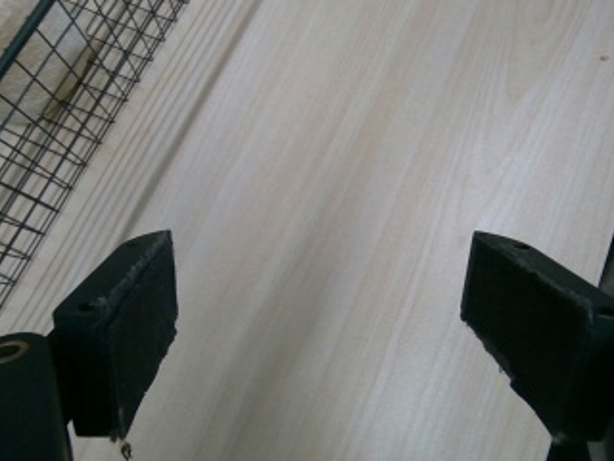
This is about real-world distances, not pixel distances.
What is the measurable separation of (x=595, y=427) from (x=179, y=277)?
0.17 metres

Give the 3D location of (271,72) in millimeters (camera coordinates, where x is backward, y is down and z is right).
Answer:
(-221, -84, -19)

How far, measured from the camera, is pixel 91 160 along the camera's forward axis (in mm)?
205

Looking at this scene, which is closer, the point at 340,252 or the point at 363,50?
the point at 340,252

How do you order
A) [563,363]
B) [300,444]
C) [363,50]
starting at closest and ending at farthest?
[563,363] < [300,444] < [363,50]

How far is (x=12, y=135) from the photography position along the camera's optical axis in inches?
8.11

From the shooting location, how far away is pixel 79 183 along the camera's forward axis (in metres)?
0.20

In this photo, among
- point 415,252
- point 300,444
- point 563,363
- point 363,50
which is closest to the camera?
point 563,363

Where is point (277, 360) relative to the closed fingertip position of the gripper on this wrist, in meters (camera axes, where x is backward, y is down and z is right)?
(-0.079, 0.053, -0.017)

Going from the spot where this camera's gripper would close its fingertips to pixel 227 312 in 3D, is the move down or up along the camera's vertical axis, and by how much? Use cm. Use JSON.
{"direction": "down", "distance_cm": 3.1}

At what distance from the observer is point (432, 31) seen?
9.17 inches

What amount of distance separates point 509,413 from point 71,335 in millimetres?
197

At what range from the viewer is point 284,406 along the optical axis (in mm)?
189

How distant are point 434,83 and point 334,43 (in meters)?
0.06

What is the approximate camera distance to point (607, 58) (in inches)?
9.28

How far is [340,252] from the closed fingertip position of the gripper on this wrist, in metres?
0.09

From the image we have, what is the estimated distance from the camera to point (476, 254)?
0.10 m

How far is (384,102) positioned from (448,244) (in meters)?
0.08

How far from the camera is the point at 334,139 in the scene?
0.709 feet

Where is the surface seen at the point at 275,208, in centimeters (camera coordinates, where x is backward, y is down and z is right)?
(-20.7, -1.1, -1.6)

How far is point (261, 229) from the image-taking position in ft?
0.67

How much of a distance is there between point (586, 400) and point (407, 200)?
5.84 inches

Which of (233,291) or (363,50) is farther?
(363,50)

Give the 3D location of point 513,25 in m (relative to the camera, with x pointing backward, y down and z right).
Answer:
(-0.237, -0.114, 0.114)

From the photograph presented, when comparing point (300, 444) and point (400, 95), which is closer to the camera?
point (300, 444)

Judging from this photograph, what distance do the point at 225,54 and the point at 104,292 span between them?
18.6cm

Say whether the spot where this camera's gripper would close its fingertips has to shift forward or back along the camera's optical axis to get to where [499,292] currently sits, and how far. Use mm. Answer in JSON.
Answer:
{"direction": "back", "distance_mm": 26}
